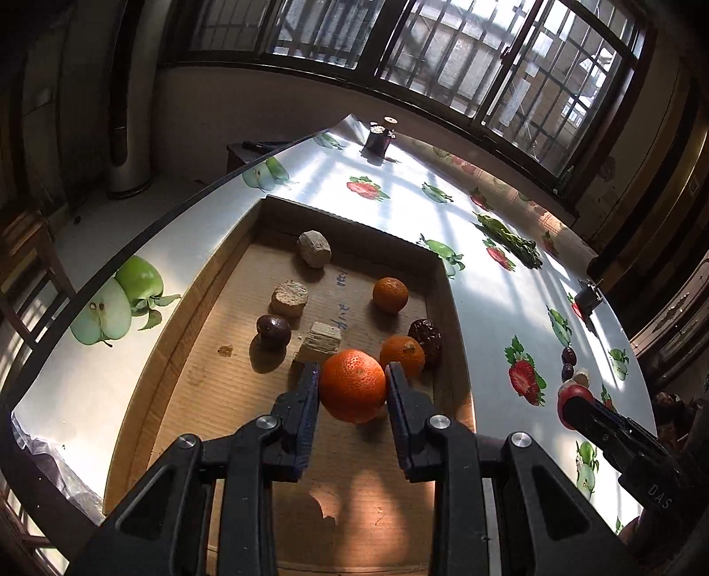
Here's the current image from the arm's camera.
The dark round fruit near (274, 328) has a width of 2.2 cm.
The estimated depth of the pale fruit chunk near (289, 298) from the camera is 20.5 cm.
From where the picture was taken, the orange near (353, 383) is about 10.5 cm away.
